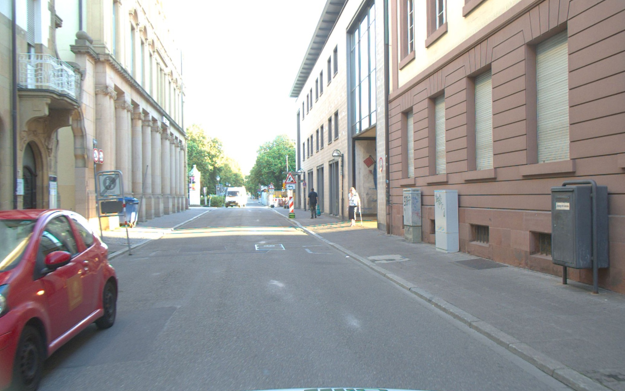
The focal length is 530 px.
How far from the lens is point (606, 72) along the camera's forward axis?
7.66 meters

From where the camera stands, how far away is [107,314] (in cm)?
634

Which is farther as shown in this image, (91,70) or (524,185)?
(91,70)

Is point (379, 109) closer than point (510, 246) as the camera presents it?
No

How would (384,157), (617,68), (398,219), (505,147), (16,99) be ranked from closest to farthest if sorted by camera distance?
(617,68), (505,147), (16,99), (398,219), (384,157)

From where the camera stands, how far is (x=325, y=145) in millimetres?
35193

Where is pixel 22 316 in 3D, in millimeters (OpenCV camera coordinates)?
(-2232, 888, 4095)

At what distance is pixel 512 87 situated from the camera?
401 inches

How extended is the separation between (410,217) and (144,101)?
21499 millimetres

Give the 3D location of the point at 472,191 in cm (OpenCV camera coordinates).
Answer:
(376, -9, 1234)

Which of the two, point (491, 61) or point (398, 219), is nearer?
point (491, 61)

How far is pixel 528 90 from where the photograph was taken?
9883 millimetres

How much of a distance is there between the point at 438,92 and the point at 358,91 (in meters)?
11.3

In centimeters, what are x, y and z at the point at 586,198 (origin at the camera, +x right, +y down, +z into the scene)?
(393, 4, 750)

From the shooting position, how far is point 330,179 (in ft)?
112

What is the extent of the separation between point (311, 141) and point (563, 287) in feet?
120

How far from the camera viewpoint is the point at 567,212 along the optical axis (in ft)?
25.4

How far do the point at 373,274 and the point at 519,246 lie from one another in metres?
2.87

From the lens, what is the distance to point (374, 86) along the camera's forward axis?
70.2ft

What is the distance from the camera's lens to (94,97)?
22931 mm

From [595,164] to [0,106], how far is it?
13.3m

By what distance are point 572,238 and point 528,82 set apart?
3456mm

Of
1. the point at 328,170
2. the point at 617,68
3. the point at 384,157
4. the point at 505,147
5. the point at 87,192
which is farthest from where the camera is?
the point at 328,170
